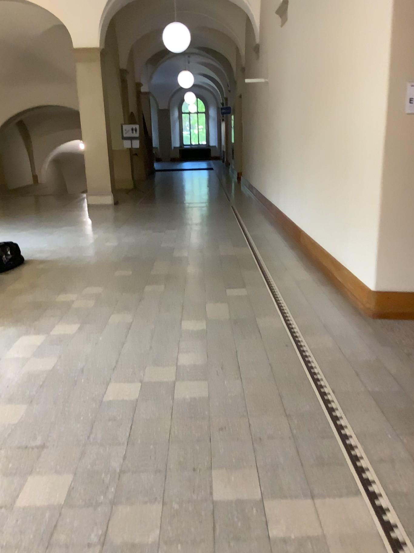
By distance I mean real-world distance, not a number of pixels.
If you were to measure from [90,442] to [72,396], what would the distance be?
0.48 m

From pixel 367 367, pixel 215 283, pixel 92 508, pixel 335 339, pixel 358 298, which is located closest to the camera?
pixel 92 508

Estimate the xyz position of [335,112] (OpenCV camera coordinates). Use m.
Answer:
(1.16, -1.48, 4.30)

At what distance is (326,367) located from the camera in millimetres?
3044

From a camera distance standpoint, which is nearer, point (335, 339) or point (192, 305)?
point (335, 339)

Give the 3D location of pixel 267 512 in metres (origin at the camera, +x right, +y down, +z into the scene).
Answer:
(0.23, 0.91, 1.88)

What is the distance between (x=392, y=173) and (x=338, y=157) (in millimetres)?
900

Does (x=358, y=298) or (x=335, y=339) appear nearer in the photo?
(x=335, y=339)

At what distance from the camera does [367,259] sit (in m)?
3.91

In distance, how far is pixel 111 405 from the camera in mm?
2663

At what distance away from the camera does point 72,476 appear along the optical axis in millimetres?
2108

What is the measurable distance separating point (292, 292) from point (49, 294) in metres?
2.28

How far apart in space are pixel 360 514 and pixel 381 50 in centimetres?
314

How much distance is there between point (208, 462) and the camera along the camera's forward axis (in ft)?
7.15

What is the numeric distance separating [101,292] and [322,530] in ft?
10.6

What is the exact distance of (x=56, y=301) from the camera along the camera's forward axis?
4.37 metres

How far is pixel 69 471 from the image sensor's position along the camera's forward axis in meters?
2.14

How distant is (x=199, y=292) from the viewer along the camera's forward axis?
451 centimetres

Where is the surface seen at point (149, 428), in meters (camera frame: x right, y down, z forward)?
(-0.29, 0.77, 2.45)

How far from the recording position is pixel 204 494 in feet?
6.51

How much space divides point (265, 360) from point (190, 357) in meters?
0.50

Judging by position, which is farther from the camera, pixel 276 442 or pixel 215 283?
pixel 215 283

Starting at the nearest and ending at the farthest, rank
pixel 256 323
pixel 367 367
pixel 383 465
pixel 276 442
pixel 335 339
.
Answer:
pixel 383 465
pixel 276 442
pixel 367 367
pixel 335 339
pixel 256 323
